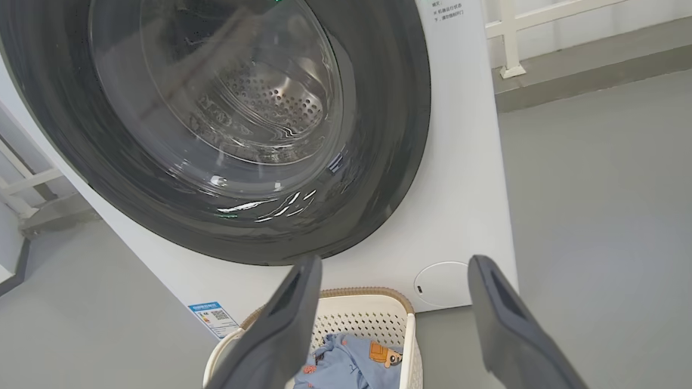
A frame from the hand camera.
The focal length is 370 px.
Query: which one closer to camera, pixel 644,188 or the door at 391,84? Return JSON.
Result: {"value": "door at 391,84"}
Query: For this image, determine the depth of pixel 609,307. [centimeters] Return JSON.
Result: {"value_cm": 50.7}
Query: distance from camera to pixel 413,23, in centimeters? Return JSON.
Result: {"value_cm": 32.0}
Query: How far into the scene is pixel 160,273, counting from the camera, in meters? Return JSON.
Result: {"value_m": 0.633}
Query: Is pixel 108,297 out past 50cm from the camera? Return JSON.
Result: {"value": true}
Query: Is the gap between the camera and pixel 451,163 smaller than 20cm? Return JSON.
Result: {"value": false}
